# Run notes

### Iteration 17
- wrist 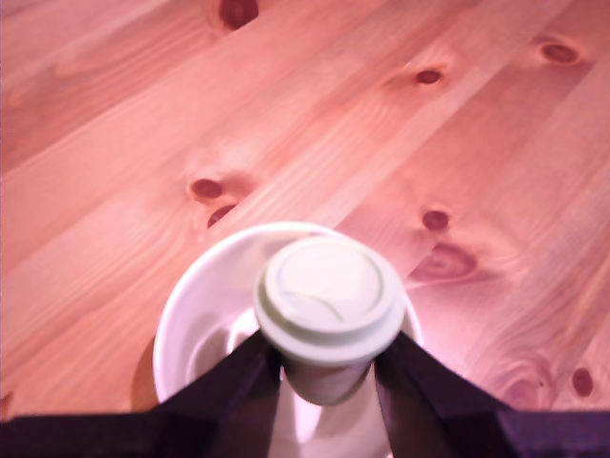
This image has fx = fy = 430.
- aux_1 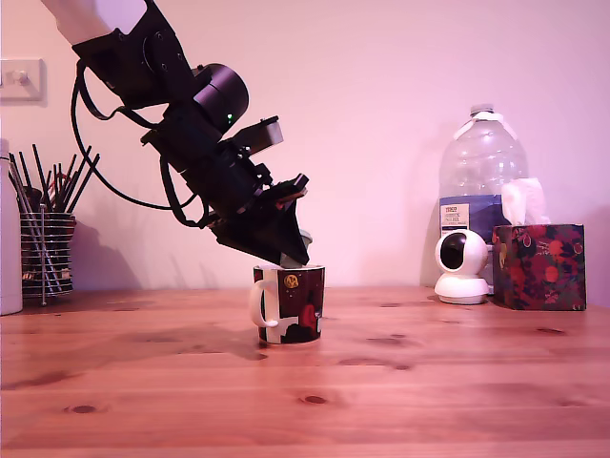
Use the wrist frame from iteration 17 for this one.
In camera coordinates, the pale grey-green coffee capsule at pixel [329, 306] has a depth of 0.10 m.

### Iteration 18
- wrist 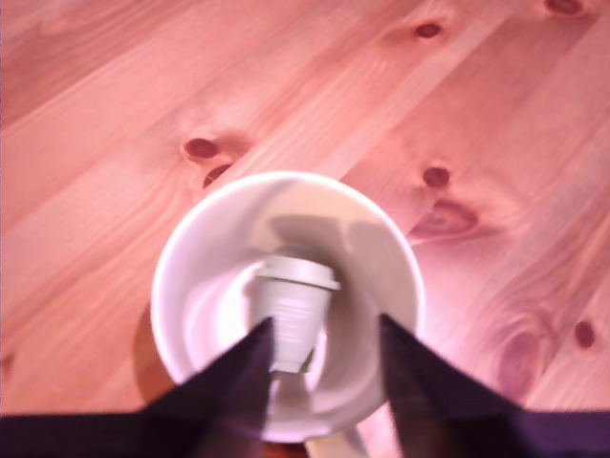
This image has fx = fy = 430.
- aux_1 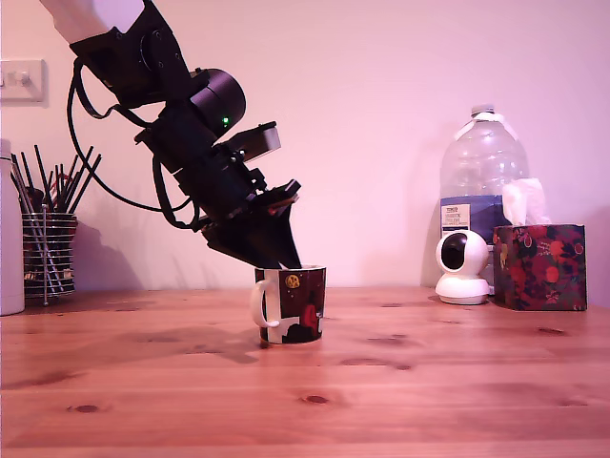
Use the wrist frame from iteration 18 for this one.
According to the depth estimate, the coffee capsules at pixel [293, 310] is 0.15 m from the camera.
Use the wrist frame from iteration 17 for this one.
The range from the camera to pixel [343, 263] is 0.10 m.
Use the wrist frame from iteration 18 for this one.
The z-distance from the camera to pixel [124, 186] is 0.22 m.
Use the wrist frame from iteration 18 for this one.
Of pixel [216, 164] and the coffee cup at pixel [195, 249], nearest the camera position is the coffee cup at pixel [195, 249].
